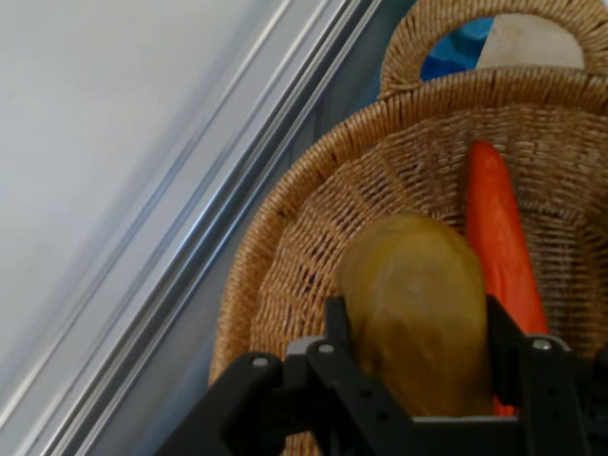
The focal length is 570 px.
distance camera the potato seen at (417, 314) -> About 6.0 in.
What depth would a depth sensor at the camera report for the basket seen at (313, 237)? -> The depth is 12.5 in.
From the basket seen at (313, 237), how far is the carrot seen at (499, 229)? -> That's roughly 3.8 in.
Find the depth of the spot at (174, 152). -> 17.8 in or so.
how much behind the spot at (376, 258) is the carrot seen at (499, 229) -> 5.1 in farther.
